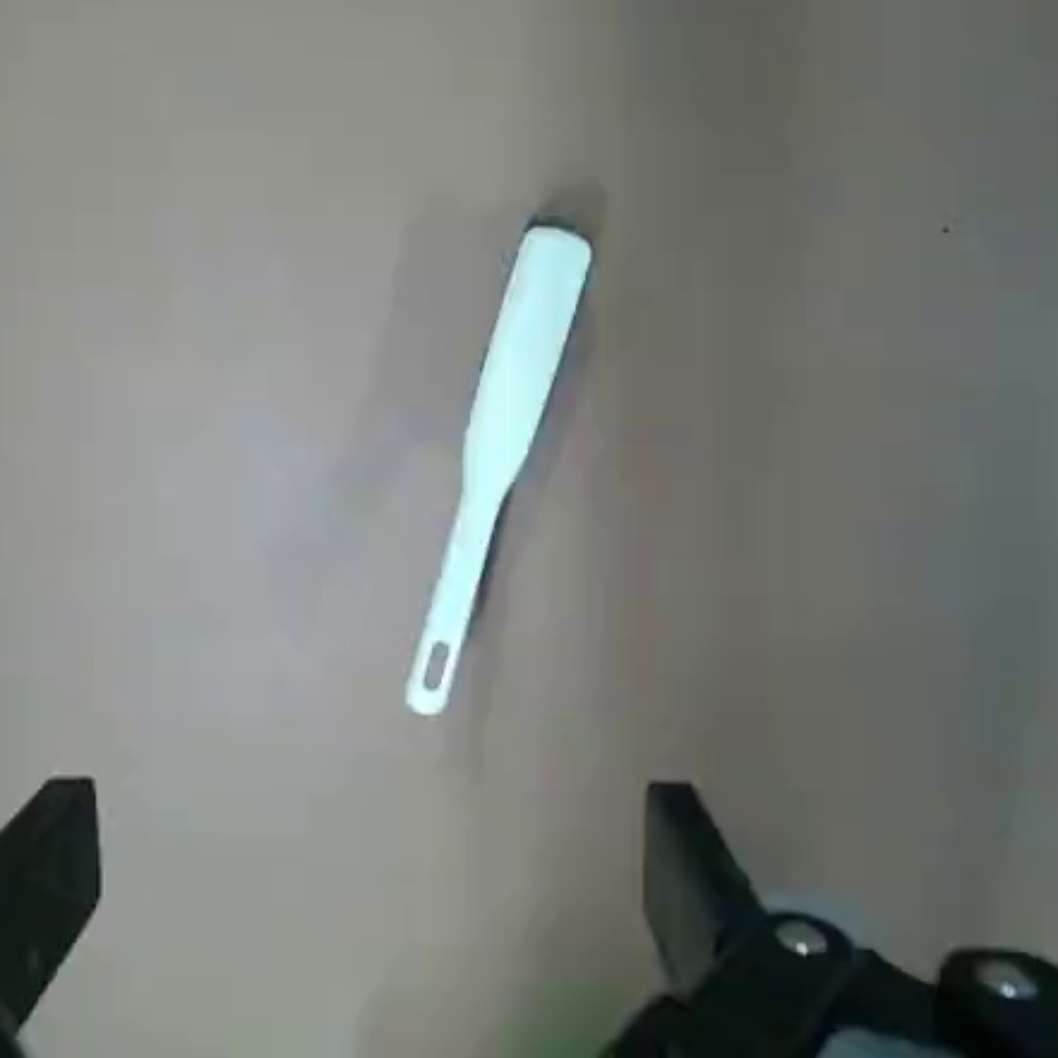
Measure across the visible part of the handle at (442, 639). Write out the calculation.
Actual size ≈ 12.2 cm
Opposite edges: (421, 714), (481, 504)
Size in the image = sqrt((481 - 421)^2 + (714 - 504)^2) = 218 px
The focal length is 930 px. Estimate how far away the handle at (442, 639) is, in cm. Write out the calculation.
Depth = focal length * actual size / size in the image = 930 * 12.2 / 218 = 52.0 cm
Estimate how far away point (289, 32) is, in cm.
52.5
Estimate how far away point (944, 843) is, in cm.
61.9
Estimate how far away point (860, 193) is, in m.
0.533
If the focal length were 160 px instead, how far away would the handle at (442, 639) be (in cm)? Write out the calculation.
Depth = focal length * actual size / size in the image = 160 * 12.2 / 218 = 9.0 cm
